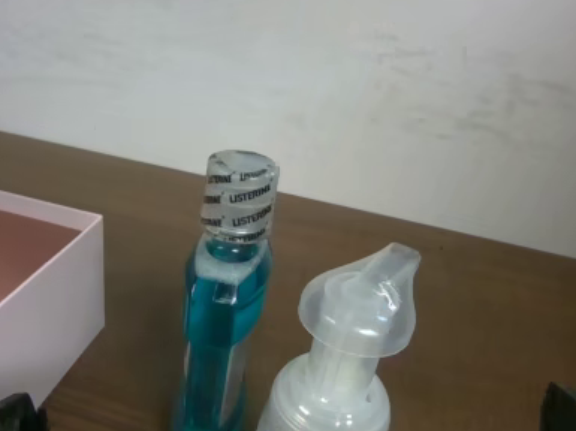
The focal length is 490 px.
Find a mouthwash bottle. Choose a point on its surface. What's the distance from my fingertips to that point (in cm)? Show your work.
Where the fingertips would meet: pixel (269, 420), depth ≈ 9.5 cm
Mouthwash bottle: pixel (231, 261), depth ≈ 20.9 cm
Forward = object depth - fingertip depth = 20.9 - 9.5 = 11.4 cm
Right of the fingertips ≈ -1.7 cm
Down from the fingertips ≈ -2.7 cm
Total distance = √(forward² + right² + down²) = √(11.4² + (-1.7)² + (-2.7)²) = 11.8 cm
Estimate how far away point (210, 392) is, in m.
0.233
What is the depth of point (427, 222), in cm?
61.0
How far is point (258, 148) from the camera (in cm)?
60.6
